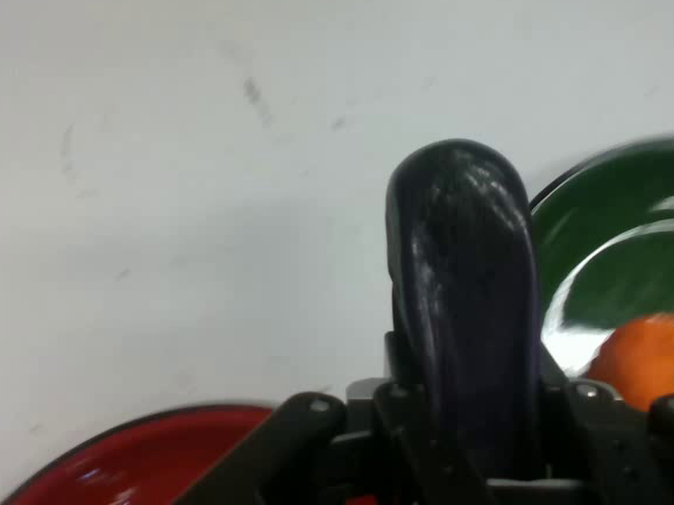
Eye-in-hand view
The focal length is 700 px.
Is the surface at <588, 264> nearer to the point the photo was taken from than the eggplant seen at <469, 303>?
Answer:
no
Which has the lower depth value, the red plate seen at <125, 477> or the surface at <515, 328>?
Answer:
surface at <515, 328>
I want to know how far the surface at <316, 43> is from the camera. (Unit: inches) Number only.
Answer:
17.0
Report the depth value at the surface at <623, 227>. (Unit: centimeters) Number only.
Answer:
35.7
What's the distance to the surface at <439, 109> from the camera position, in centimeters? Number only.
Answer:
40.3
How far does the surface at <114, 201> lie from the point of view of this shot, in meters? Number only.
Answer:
0.387
